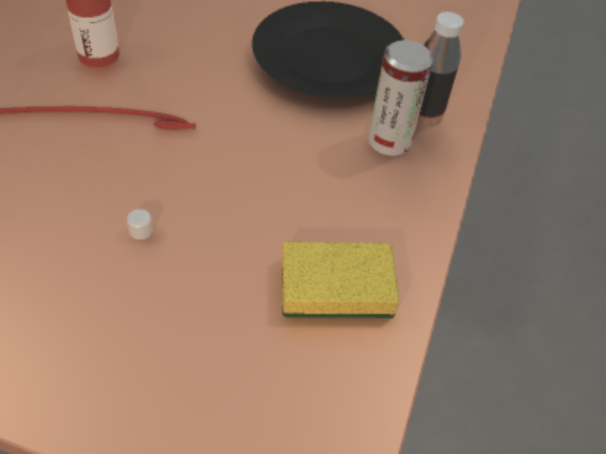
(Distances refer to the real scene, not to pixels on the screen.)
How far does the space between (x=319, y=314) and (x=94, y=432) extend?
23.4 centimetres

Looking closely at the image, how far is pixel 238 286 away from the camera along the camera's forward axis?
2.355 feet

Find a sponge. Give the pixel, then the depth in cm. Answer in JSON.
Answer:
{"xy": [339, 281], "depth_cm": 69.3}

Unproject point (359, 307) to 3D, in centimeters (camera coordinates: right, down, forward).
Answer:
(5.6, 7.9, 68.8)

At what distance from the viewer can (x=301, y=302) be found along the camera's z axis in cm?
67.8

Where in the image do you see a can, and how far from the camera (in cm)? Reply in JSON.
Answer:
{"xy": [399, 97], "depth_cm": 78.0}

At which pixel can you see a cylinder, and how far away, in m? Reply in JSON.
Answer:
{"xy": [139, 224], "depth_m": 0.731}

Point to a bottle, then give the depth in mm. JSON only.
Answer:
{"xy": [441, 67], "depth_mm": 821}

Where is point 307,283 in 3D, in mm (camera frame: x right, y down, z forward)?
(4, 56, 688)

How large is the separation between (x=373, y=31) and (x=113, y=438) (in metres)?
0.656

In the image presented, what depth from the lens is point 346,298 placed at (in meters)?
0.681

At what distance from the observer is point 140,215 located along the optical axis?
739mm

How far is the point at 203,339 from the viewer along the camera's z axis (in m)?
0.676

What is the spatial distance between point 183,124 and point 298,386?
367 millimetres

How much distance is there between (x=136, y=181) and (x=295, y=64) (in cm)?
28.5

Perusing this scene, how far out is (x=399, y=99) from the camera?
78.3 centimetres

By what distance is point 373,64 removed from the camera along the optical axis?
0.958 metres

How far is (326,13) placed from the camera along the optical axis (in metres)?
1.014
